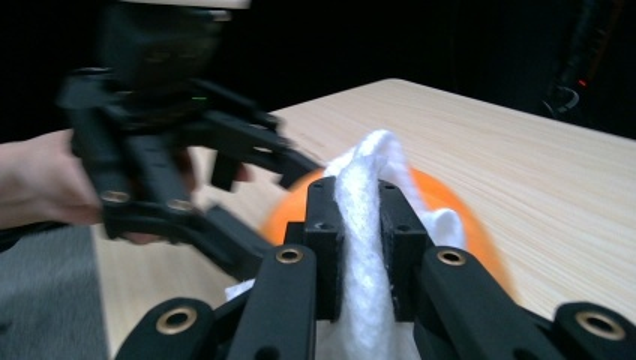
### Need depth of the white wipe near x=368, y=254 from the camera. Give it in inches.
3.2 in.

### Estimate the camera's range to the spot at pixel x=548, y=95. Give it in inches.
57.4 in.

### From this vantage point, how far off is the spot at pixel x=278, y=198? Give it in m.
0.356 m.

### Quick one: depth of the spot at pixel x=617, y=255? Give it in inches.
10.3 in.

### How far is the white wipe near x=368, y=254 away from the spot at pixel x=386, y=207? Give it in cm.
1.3 cm.

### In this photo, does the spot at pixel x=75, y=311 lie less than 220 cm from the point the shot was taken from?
Yes.

